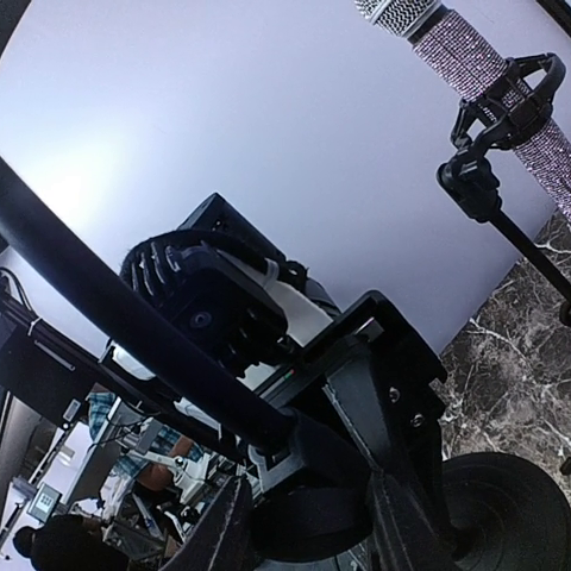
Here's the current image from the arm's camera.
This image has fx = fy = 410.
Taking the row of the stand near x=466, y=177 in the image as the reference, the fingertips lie below it.
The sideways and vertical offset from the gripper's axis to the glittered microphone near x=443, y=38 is 0.081 meters right and 0.134 meters up.
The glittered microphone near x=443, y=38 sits 0.248 meters from the gripper's fingertips.
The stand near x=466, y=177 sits 0.180 meters from the gripper's fingertips.
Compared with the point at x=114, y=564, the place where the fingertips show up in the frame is higher.
